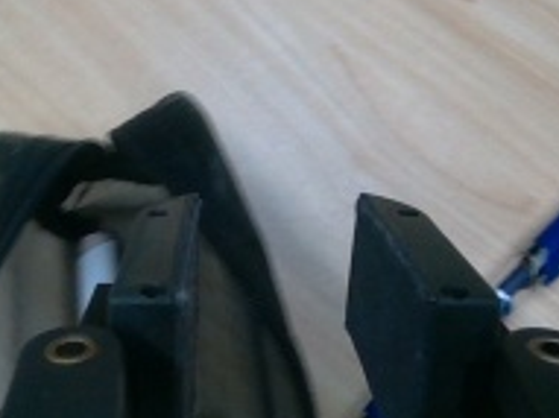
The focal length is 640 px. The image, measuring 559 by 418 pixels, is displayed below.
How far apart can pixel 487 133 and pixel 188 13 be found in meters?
0.129

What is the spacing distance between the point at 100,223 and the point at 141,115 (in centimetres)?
6.4

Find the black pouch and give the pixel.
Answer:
[92, 311]

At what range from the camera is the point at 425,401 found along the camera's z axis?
78mm

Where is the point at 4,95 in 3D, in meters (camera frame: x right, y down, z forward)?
(-0.112, -0.046, 0.249)

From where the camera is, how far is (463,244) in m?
0.229

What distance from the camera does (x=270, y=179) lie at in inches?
9.32

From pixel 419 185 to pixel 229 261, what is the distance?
0.384 feet

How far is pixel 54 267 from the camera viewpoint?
0.219m

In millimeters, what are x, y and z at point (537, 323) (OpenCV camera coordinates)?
(84, 38, 218)

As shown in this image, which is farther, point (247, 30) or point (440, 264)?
point (247, 30)

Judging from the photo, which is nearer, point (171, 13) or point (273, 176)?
point (273, 176)

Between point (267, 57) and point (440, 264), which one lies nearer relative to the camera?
point (440, 264)

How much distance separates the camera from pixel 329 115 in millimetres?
249

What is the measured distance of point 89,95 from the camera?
250mm

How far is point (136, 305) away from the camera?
0.241 ft

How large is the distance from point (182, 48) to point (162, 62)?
1.1cm

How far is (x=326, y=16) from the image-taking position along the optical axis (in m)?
0.269
